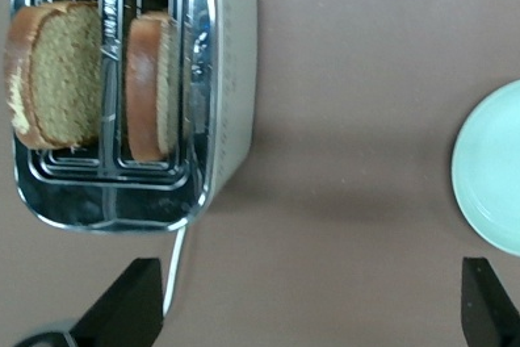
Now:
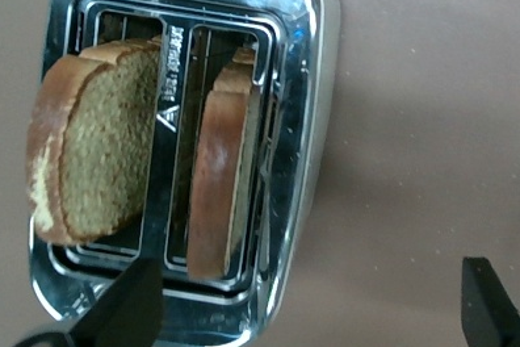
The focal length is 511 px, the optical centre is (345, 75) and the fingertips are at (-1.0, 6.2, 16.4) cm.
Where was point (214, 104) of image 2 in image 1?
[137, 25]
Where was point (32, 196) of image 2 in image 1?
[11, 106]
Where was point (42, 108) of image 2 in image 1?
[12, 43]
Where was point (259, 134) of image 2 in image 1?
[180, 56]
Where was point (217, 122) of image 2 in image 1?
[140, 37]
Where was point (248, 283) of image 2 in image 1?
[185, 170]
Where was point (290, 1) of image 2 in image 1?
out of view
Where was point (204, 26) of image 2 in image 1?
out of view
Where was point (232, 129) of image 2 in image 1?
[152, 41]
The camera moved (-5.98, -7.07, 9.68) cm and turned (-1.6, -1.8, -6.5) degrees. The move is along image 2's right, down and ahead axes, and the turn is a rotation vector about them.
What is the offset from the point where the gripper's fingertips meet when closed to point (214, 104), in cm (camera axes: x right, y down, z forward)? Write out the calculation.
Match in image 1: (137, 25)
Lens distortion: small
Without the rotation = (137, 25) rotated by (1.6, 1.8, 6.5) degrees = (162, -11)
Disparity in y = -11 - 104 = -115 px
Pixels from centre = -11 - 75 = -86 px
Depth = (focal length × move down - pixels from centre × move ahead) / disparity = (511 × (-7.07) - (-86) × 9.68) / (-115) = (-3612.77 - (-832.48)) / (-115) = -2780.29 / (-115) = 24.2 cm
Right of the camera = (x - centre x) × depth / focal length = (214 - 345) × 24.2 / 511 = -6.2 cm
Down from the camera = (y - centre y) × depth / focal length = (104 - 75) × 24.2 / 511 = 1.4 cm
Offset = (right, down, depth) - fingertips = (-6.2, 1.4, 24.2) - (-1.0, 6.2, 16.4) = (-5.2, -4.8, 7.8) cm
Between the fingers? no
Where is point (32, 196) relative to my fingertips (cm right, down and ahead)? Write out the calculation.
Match in image 1: (11, 106)
Lens distortion: small
Without the rotation = (11, 106) rotated by (1.6, 1.8, 6.5) degrees = (33, 55)
Disparity in y = 55 - 196 = -141 px
Pixels from centre = 55 - 75 = -20 px
Depth = (focal length × move down - pixels from centre × move ahead) / disparity = (511 × (-7.07) - (-20) × 9.68) / (-141) = (-3612.77 - (-193.6)) / (-141) = -3419.17 / (-141) = 24.2 cm
Right of the camera ≈ -15.0 cm
Down from the camera ≈ 5.8 cm
Offset = (right, down, depth) - fingertips = (-15.0, 5.8, 24.2) - (-1.0, 6.2, 16.4) = (-14.0, -0.4, 7.8) cm
Between the fingers? no
